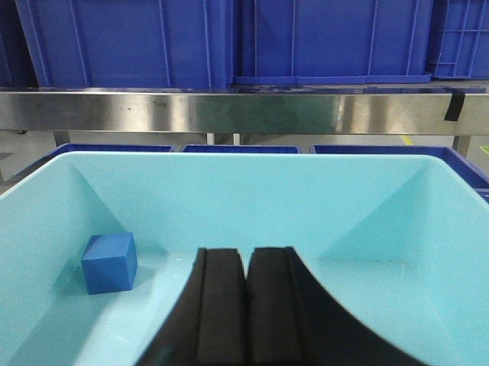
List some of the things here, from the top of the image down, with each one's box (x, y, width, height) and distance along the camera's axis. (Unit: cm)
- dark blue plastic crate: [235, 0, 197, 84]; 66.8 cm
- dark blue plastic crate: [16, 0, 219, 88]; 58.7 cm
- dark blue plastic crate: [427, 0, 62, 79]; 66.6 cm
- dark blue plastic crate: [0, 0, 37, 87]; 63.4 cm
- light blue plastic bin: [0, 152, 489, 214]; 33.6 cm
- blue cube: [82, 233, 56, 61]; 30.1 cm

